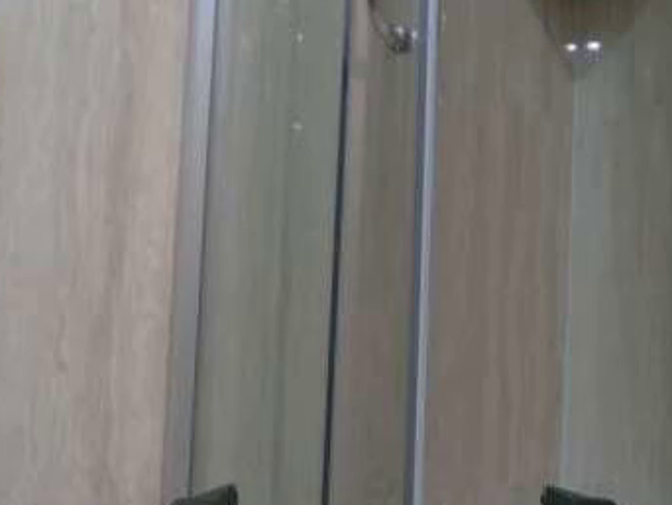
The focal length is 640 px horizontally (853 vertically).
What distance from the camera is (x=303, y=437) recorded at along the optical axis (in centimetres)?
102.8

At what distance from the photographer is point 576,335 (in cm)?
135.4

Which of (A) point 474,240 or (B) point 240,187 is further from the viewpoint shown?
(A) point 474,240

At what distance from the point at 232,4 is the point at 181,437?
478mm

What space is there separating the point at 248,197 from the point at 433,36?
46.5cm

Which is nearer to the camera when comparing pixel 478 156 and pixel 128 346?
pixel 128 346

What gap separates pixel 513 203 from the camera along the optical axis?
4.356 ft

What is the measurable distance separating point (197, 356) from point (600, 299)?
2.771 ft

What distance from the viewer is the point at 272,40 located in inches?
40.44

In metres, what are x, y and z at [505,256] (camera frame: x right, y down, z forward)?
(0.348, 0.006, 1.307)

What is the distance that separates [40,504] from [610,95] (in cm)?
120.2

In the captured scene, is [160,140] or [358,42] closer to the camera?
[358,42]

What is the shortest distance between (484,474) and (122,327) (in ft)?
2.390

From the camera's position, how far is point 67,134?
877mm

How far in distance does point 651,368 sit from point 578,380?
0.163 metres

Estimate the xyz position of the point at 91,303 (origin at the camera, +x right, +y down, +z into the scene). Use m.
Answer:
(-0.331, 0.052, 0.881)

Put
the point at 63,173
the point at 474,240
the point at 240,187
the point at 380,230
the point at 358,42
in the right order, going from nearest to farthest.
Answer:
the point at 358,42, the point at 63,173, the point at 240,187, the point at 380,230, the point at 474,240

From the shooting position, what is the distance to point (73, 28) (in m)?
0.887

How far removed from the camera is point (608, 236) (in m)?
1.320

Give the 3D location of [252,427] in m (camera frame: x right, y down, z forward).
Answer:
(-0.126, 0.199, 0.971)

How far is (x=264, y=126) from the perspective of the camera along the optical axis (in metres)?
1.013

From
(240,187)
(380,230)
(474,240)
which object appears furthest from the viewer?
(474,240)

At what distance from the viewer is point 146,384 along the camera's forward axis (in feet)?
2.994
